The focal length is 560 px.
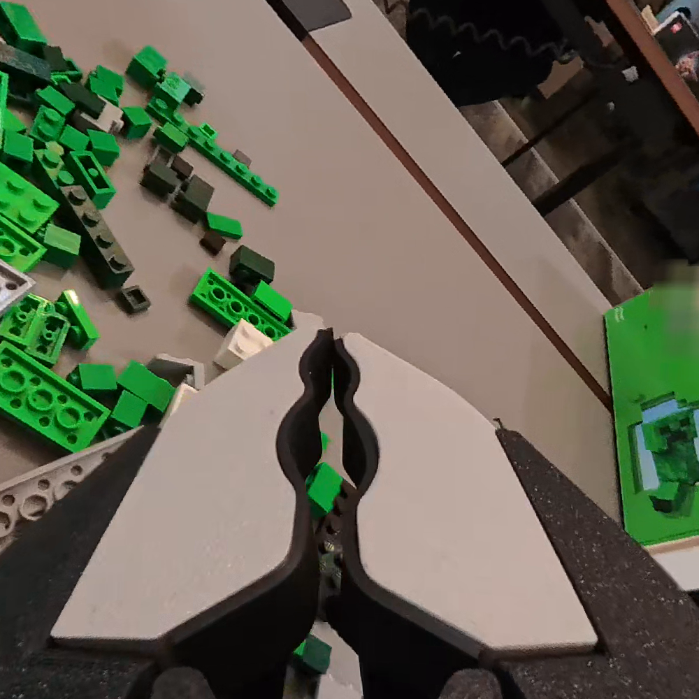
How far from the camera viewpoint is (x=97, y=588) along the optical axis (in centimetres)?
6.6

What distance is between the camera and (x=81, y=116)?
19.5cm

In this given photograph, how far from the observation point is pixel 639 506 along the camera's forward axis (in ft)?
1.149

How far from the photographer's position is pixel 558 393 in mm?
382

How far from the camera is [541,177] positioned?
3549 millimetres

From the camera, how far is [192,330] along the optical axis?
0.638 ft

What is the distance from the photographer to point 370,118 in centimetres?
38.2

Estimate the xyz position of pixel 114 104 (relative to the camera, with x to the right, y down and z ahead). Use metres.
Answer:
(-0.088, -0.090, 0.212)

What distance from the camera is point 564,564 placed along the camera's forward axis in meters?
0.072

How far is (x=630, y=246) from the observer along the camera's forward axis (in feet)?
12.785
